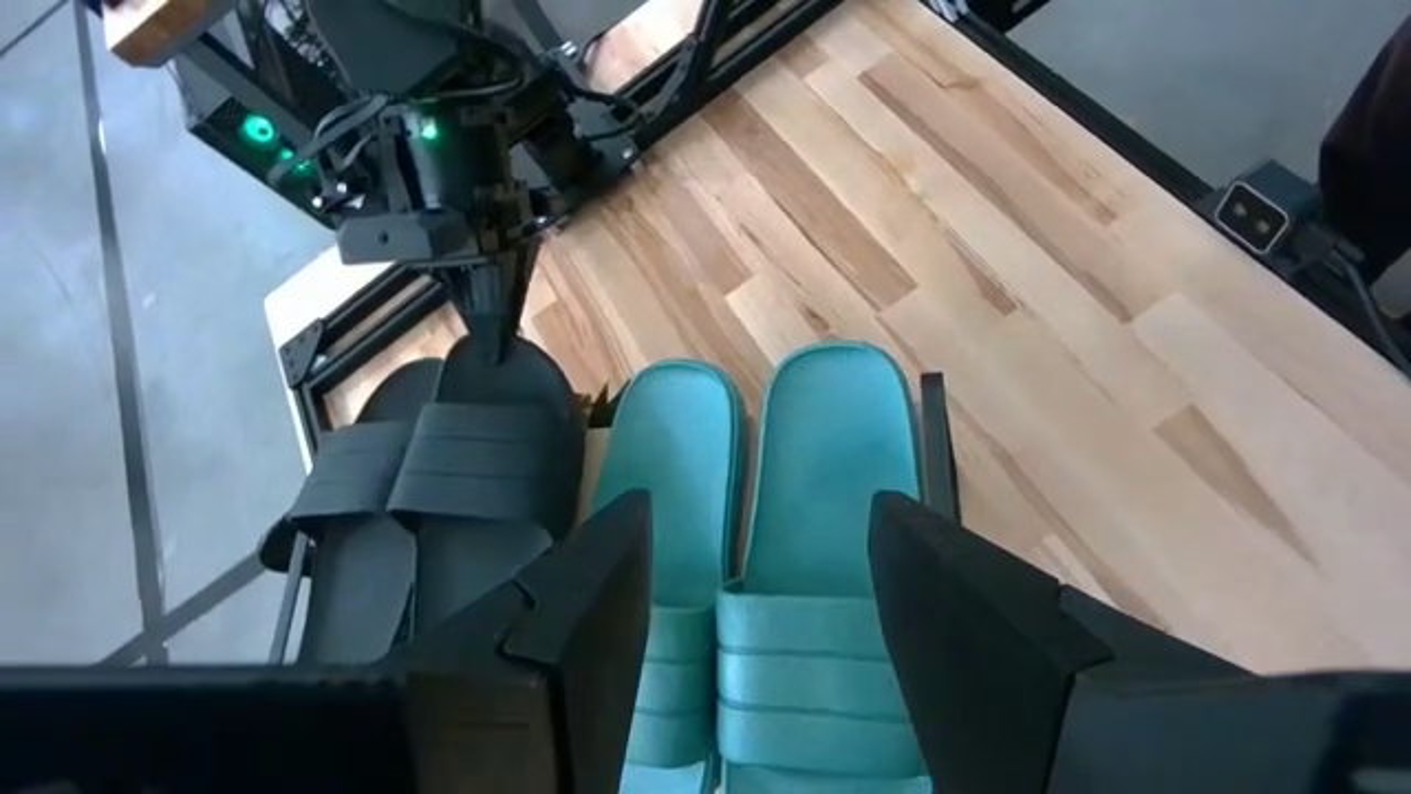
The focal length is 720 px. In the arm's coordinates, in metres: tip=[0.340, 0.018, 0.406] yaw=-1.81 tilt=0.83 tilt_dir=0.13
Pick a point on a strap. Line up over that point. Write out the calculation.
Strap: at (810, 709)
Going straight down, the gripper lands at: (961, 666)
Gap right in the picture ≈ -0.054 m
Gap up in the picture ≈ -0.025 m
Picture right, in the arm's axes = (cos(yaw), sin(yaw)) = (cos(-1.81), sin(-1.81)) = (-0.237, -0.972)
Picture up, in the arm's axes = (-sin(yaw), cos(yaw)) = (0.972, -0.237)
Move = gap right · picture right + gap up · picture up = -0.054 · (-0.237, -0.972) + (-0.025) · (0.972, -0.237) = (-0.012, 0.058) m
New position = tip + move = (0.340, 0.018) + (-0.012, 0.058) = (0.328, 0.076) m
Distance to move = √((-0.012)² + 0.058²) = 0.059 m
Lined up already (within 0.02 m)? 0.059 ≥ 0.02, so no
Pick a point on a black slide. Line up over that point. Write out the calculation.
Black slide: at (492, 470)
Going straight down, the gripper lands at: (961, 666)
Gap right in the picture ≈ -0.229 m
Gap up in the picture ≈ 0.099 m
Picture right, in the arm's axes = (cos(yaw), sin(yaw)) = (cos(-1.81), sin(-1.81)) = (-0.237, -0.972)
Picture up, in the arm's axes = (-sin(yaw), cos(yaw)) = (0.972, -0.237)
Move = gap right · picture right + gap up · picture up = -0.229 · (-0.237, -0.972) + 0.099 · (0.972, -0.237) = (0.151, 0.199) m
New position = tip + move = (0.340, 0.018) + (0.151, 0.199) = (0.491, 0.217) m
Distance to move = √(0.151² + 0.199²) = 0.250 m
Lined up already (within 0.02 m)? 0.250 ≥ 0.02, so no
